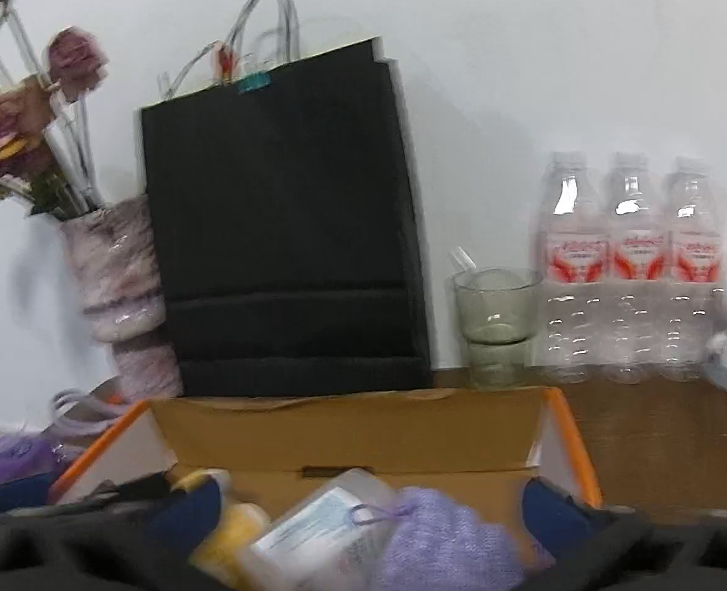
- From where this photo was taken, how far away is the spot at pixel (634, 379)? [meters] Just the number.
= 0.404
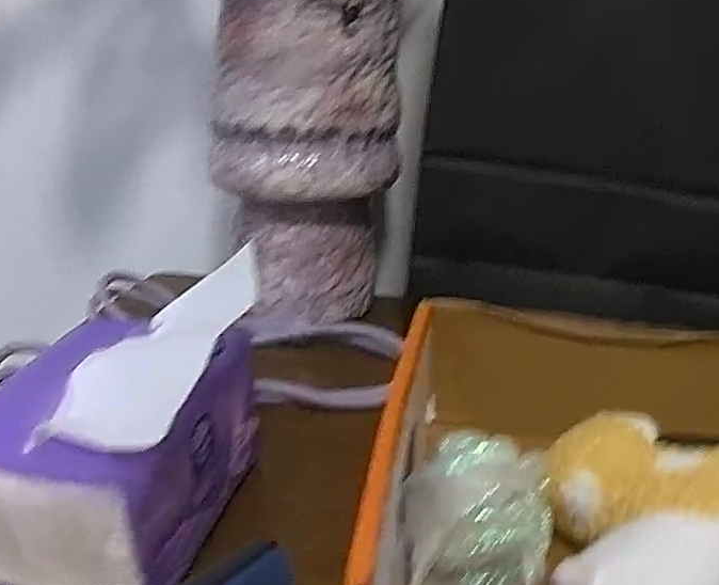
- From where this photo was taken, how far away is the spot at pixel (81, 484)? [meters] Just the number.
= 0.255
